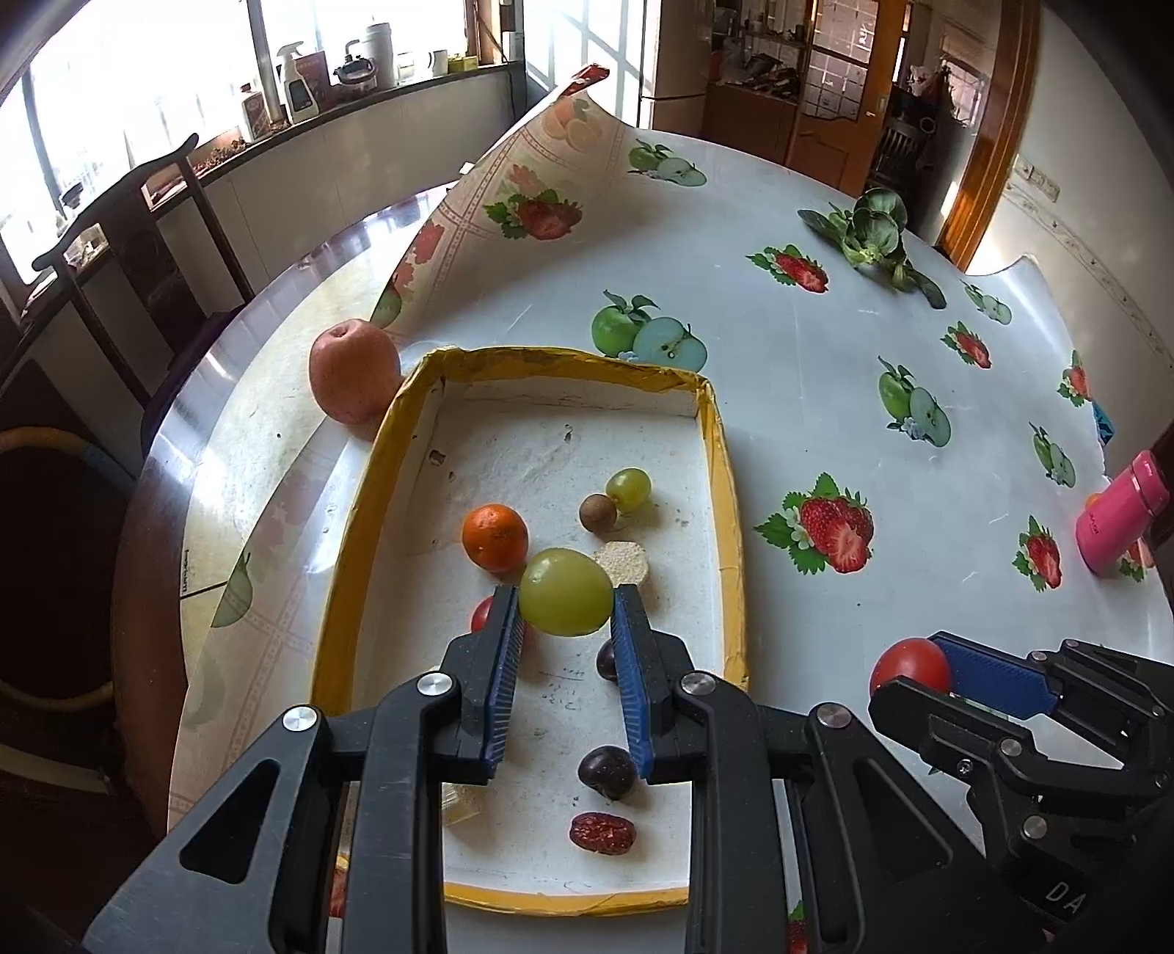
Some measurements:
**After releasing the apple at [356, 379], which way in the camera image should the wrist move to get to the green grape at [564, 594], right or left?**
Right.

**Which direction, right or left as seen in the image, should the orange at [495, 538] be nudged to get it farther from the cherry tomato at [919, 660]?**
Left.

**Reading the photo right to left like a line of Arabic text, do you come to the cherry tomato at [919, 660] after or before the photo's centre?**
Before.

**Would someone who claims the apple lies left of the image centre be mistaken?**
No.

